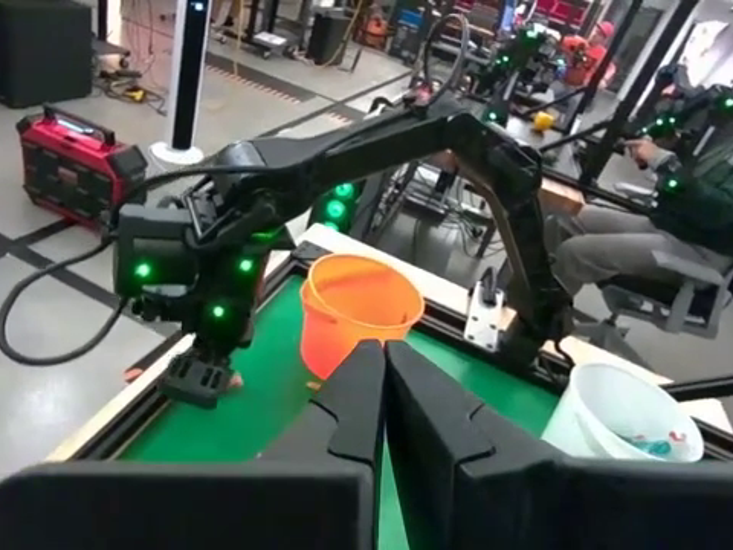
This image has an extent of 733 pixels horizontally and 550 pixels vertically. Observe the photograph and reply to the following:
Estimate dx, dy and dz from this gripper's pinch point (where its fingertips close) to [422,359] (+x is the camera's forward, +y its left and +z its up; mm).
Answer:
(-16, -6, 4)

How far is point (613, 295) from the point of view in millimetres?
2185

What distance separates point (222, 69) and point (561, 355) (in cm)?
462.3

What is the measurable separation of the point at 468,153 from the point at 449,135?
0.030 metres

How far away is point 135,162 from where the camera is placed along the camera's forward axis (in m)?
1.965

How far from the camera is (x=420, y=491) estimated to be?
7.5cm

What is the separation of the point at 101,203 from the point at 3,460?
110.2cm

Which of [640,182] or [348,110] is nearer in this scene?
[640,182]

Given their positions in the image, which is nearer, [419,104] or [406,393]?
[406,393]

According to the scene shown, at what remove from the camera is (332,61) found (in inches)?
221.43

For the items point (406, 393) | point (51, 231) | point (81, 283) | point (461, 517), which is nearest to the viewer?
point (461, 517)

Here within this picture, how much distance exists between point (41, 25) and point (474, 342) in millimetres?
3218

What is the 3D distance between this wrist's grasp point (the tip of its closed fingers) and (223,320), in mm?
379

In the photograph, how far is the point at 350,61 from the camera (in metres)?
5.755

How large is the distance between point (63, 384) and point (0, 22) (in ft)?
7.470

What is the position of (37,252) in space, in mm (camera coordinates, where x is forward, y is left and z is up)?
(1891, 1308, 88)

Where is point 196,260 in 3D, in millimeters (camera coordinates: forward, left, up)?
(413, 145, 12)

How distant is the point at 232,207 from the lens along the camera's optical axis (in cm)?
40.1

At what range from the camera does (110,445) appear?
17.52 inches

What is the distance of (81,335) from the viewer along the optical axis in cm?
162.5

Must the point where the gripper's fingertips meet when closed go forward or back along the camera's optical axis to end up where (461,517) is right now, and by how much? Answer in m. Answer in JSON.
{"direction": "back", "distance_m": 0.052}

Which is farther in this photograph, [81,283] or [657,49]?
[81,283]

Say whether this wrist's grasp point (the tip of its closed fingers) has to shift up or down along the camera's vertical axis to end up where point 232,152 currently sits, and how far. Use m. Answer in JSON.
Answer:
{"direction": "up", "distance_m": 0.120}

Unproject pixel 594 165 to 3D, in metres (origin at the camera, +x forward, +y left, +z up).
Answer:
(1.713, -0.771, 0.370)

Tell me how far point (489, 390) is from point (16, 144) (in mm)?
2836

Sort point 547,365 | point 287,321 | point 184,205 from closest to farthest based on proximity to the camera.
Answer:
point 184,205 < point 287,321 < point 547,365

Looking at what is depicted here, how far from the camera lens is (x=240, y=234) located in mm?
404
